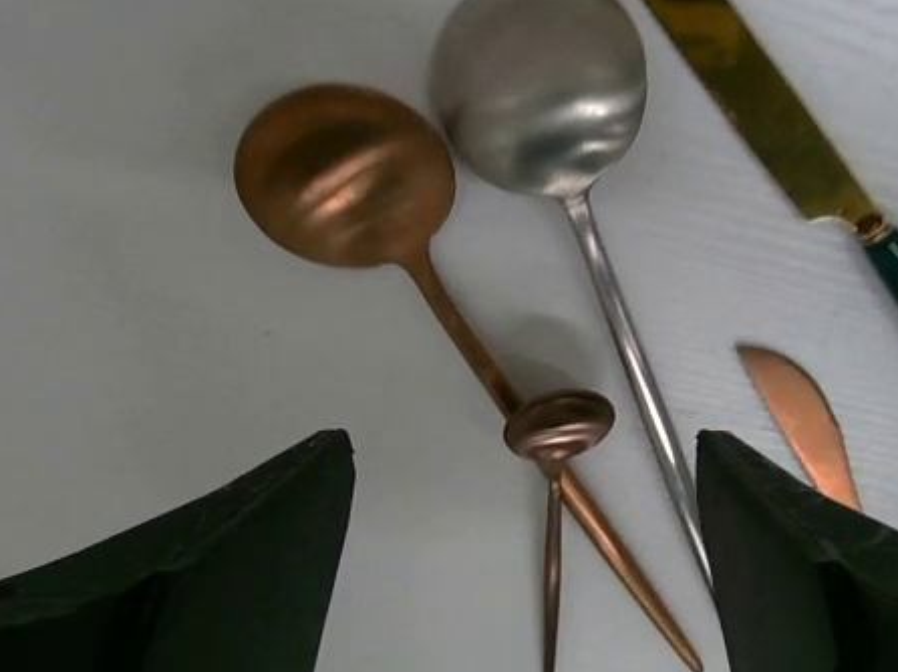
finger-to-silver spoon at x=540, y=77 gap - 8 cm
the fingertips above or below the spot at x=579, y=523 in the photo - above
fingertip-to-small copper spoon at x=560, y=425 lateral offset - 1 cm right
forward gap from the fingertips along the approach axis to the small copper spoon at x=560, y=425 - 3 cm
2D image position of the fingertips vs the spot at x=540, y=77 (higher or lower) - lower
